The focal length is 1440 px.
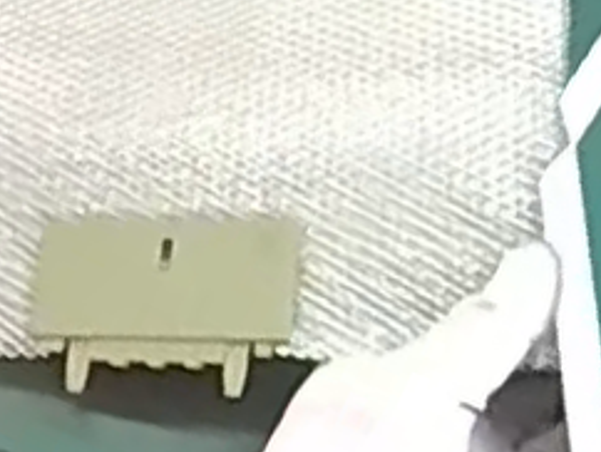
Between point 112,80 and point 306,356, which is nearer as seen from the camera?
point 306,356

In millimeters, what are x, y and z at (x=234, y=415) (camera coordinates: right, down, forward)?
(-20, 58, 446)

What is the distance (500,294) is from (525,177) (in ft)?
0.145

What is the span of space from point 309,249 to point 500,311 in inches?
2.67

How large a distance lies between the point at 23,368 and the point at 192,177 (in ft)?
0.276

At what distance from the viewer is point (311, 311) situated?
1.487ft

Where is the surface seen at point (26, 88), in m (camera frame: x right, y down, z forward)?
(-0.098, -0.049, 0.506)

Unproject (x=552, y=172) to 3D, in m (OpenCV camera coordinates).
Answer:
(0.077, -0.017, 0.450)

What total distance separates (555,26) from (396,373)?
0.449 ft

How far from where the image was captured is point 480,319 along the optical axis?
16.68 inches

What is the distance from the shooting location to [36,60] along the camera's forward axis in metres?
0.512

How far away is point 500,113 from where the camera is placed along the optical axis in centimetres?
46.6

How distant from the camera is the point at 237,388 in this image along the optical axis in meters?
0.447

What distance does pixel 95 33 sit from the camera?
51.4 cm

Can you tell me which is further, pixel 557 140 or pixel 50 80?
pixel 50 80

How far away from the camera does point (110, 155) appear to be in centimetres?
49.0

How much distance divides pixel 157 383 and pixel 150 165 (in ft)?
0.250

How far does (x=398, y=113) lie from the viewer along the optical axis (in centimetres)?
47.5

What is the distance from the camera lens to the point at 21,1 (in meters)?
0.527

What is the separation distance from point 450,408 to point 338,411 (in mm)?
33
